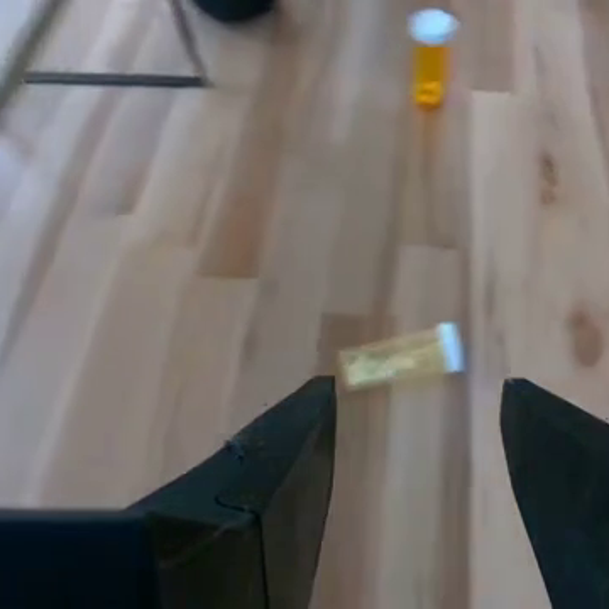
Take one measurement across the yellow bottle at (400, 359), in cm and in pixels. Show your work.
True size ≈ 2.6 cm
Edge pixels: (395, 337), (406, 379)
Size in pixels = √((406 − 395)² + (379 − 337)²) = 43 px
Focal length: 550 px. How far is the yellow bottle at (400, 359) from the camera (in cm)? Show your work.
Distance from the camera = focal length × true size ÷ size in pixels = 550 × 2.6 ÷ 43 = 33.3 cm
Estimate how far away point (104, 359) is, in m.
0.32
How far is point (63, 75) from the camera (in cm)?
43.7
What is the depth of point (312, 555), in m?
0.08
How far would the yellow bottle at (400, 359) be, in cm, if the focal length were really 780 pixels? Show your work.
Distance from the camera = focal length × true size ÷ size in pixels = 780 × 2.6 ÷ 43 = 47.2 cm
